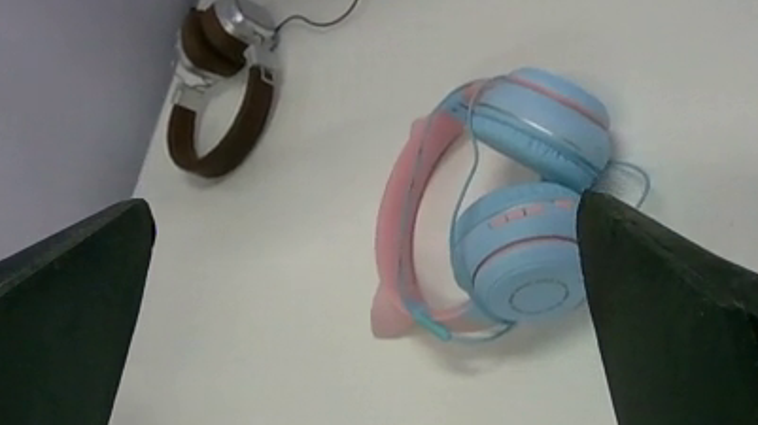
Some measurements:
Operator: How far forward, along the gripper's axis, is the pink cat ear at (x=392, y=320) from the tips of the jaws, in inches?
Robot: 5.9in
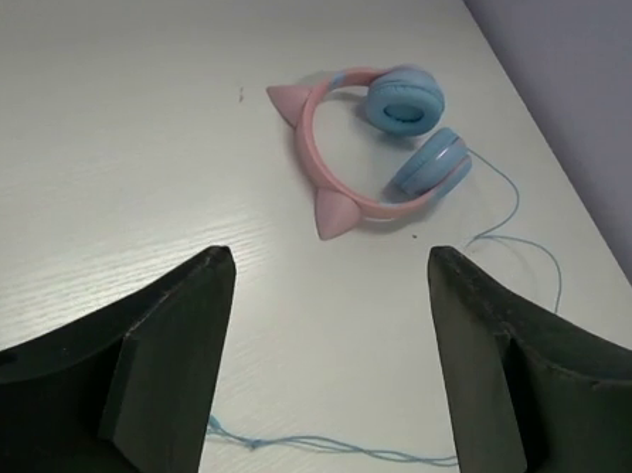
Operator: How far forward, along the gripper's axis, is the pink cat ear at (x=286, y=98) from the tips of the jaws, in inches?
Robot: 14.1in
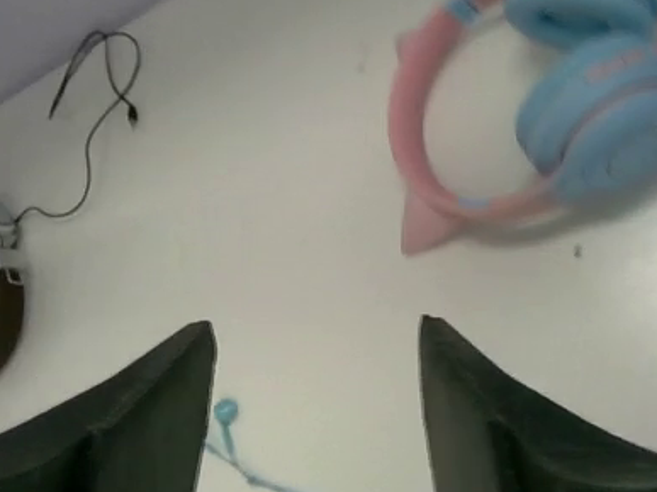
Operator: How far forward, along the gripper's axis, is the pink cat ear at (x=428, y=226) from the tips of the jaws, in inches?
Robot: 8.6in
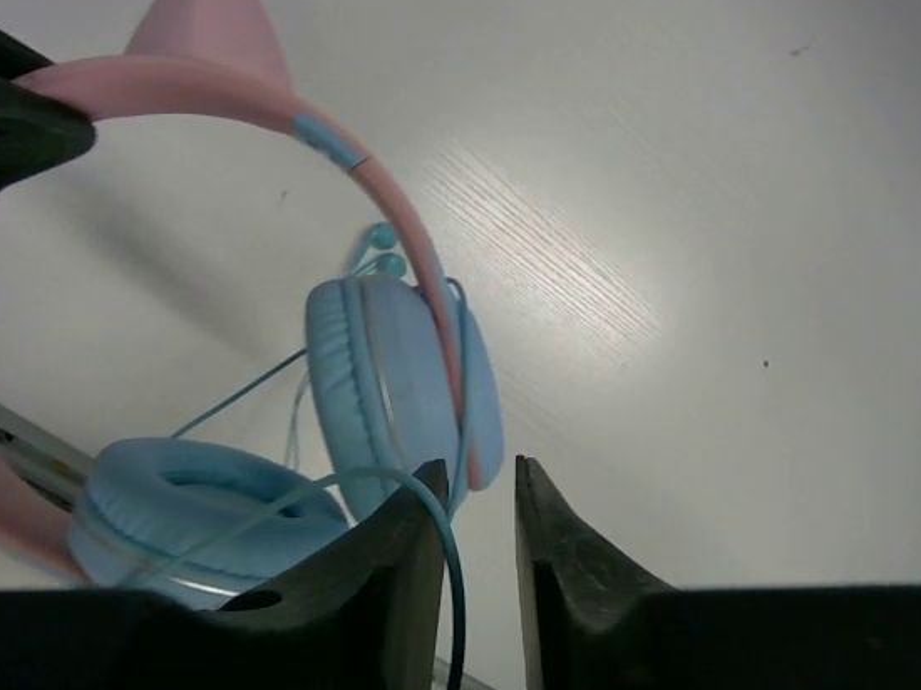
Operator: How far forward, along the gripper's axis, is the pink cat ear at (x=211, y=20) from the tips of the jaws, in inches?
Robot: 5.1in
